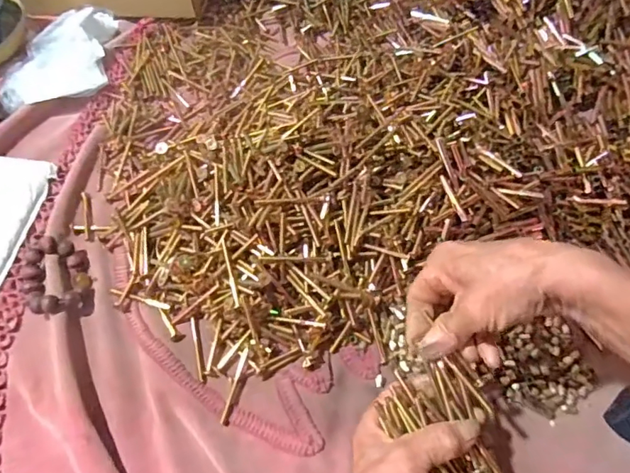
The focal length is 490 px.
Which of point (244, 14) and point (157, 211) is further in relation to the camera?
point (244, 14)

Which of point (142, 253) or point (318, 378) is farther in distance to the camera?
point (142, 253)

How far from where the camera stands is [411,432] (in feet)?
1.276

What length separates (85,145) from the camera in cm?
59.1

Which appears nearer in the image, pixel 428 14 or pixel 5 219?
pixel 5 219

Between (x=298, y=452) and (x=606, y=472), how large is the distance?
0.258m

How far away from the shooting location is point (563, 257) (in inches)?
12.91

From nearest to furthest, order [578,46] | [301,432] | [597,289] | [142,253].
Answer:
[597,289], [301,432], [142,253], [578,46]

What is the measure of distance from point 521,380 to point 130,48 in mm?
660

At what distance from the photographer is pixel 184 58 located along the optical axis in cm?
68.4

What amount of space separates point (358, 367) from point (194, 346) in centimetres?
15.9

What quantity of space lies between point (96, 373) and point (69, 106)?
1.228ft

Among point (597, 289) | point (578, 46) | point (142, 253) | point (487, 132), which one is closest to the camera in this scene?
point (597, 289)

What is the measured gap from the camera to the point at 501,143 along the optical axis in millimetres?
576

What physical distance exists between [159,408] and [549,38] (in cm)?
69.4

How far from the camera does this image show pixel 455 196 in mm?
512

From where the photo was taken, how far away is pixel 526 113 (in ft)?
2.007

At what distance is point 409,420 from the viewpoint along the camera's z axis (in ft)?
1.293

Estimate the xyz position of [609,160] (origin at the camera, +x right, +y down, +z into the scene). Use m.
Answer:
(0.326, -0.086, 0.544)

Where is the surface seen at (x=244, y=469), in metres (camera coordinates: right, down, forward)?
(-0.060, 0.194, 0.428)

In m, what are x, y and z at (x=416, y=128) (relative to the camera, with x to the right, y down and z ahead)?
(0.114, -0.122, 0.544)

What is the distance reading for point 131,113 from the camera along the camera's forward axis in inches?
24.32

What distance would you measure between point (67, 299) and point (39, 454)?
0.133 metres
